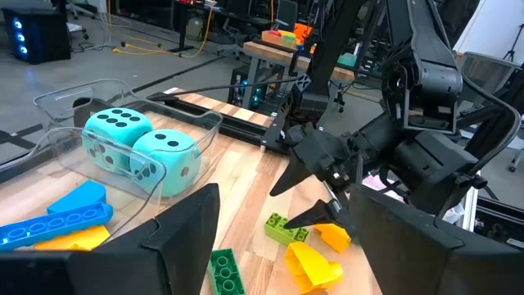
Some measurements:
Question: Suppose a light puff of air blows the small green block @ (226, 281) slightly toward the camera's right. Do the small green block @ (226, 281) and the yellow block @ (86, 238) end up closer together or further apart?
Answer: Further apart

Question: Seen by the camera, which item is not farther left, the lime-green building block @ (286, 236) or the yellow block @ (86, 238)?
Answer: The lime-green building block

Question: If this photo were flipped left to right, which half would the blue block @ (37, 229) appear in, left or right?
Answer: Right

